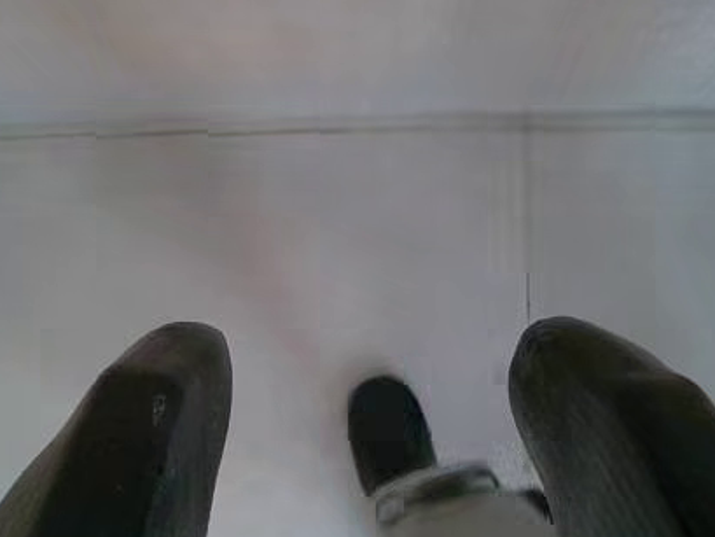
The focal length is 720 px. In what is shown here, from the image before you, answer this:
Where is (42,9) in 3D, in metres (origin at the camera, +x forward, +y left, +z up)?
(0.457, 0.207, 0.170)

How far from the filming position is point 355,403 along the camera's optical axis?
635mm

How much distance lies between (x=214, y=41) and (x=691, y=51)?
0.348 meters

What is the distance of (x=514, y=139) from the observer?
0.642m

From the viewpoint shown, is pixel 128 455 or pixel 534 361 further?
pixel 534 361

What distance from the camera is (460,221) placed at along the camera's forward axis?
0.641 m

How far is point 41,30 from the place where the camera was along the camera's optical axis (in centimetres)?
48.5

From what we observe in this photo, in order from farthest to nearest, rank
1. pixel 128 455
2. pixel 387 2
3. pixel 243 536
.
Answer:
pixel 243 536, pixel 387 2, pixel 128 455

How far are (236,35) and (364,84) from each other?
0.141m

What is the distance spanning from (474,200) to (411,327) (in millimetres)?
128

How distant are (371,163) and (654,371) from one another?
0.573 m

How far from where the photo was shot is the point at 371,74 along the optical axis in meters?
0.576

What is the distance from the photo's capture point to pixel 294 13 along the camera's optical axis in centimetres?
46.0

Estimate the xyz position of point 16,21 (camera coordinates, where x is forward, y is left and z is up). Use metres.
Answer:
(0.474, 0.233, 0.168)

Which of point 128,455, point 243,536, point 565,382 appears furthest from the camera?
point 243,536

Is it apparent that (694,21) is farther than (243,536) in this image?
No

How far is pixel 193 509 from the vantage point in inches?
2.98

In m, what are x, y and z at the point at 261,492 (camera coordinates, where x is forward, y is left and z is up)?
(0.630, 0.088, -0.205)

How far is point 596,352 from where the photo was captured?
8.5cm

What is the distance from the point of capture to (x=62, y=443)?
6.6 cm

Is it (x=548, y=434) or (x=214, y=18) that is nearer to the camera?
(x=548, y=434)

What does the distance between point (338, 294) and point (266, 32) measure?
0.801 ft

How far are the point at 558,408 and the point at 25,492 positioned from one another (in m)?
0.061
